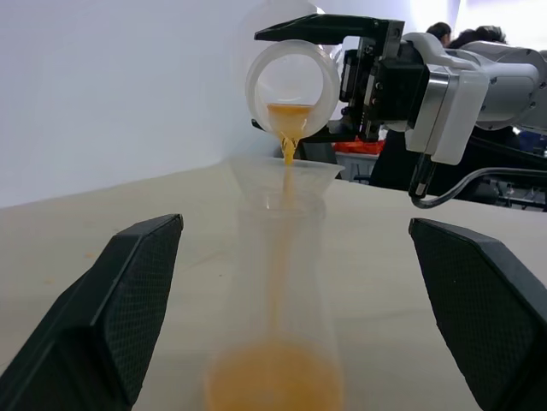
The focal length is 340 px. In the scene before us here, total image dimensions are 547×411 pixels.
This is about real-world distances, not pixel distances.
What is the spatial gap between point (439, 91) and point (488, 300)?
0.155 metres

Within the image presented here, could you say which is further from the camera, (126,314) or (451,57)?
(451,57)

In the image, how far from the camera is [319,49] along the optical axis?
0.199 meters

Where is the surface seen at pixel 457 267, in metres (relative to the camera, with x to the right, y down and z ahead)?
(0.043, 0.014, 0.077)

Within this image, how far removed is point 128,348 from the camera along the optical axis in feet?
0.214

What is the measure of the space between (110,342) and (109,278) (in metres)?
0.011

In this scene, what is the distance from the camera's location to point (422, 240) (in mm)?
96

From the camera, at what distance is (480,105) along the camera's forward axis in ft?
0.614

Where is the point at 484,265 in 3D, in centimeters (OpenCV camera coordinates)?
(4.3, 1.2, 6.8)

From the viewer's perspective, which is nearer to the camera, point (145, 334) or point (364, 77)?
point (145, 334)

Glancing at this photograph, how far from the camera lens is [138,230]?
0.080 metres

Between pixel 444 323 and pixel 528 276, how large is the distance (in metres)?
0.024

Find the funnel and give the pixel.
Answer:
[285,178]

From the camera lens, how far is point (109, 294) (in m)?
0.060

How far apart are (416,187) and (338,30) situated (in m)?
0.111

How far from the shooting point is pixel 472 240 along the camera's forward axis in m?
0.074

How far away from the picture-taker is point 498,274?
65 mm
